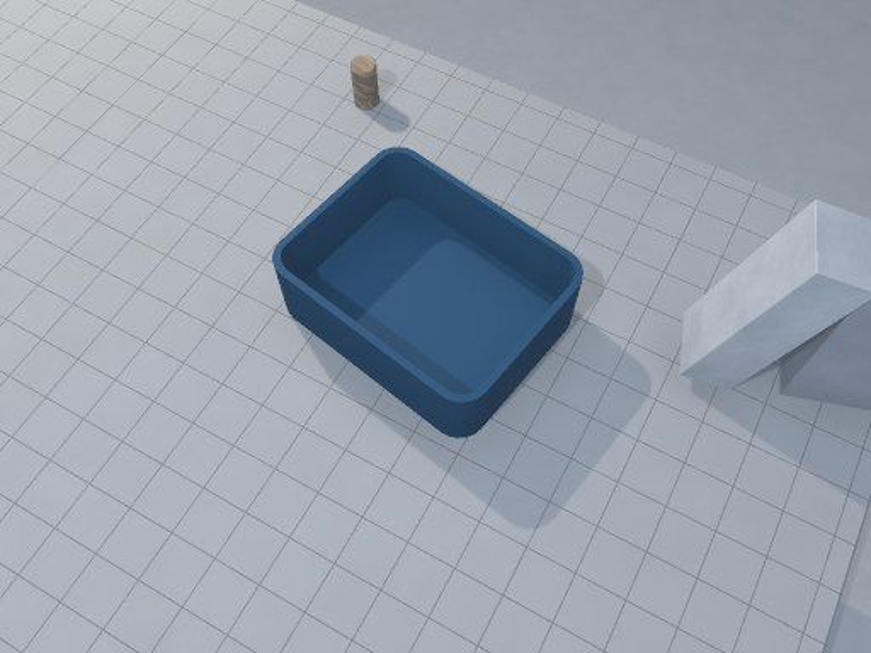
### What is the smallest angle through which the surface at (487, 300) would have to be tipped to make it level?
Approximately 0 deg.

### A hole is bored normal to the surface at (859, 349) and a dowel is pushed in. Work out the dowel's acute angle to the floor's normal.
Approximately 90 deg.

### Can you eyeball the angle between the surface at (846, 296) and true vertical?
Approximately 0 deg.

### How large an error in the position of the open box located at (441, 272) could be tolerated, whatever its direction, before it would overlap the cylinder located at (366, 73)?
Approximately 9.9 centimetres.

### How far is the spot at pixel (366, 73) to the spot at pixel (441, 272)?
Approximately 18.7 centimetres.

